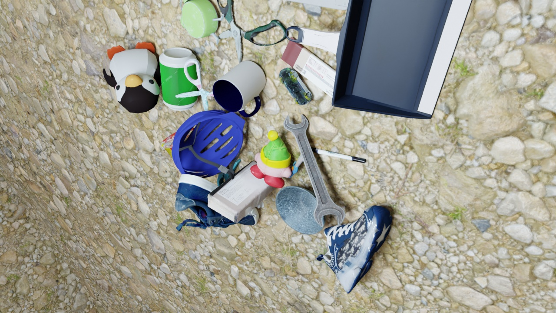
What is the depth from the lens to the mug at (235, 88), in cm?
88.4
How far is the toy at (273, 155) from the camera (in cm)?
93.8
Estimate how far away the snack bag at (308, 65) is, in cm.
80.8
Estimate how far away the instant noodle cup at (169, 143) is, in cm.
112.1
